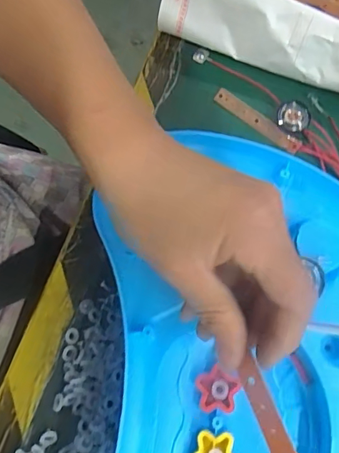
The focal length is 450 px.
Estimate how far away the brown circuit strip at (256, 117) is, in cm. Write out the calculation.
Edges: (216, 92), (297, 150)
Actual span ≈ 8.2 cm
Span in the image = √((297 - 216)² + (150 - 92)²) = 100 px
Distance from the camera = focal length · actual span / span in the image = 450 · 8.2 / 100 = 36.9 cm
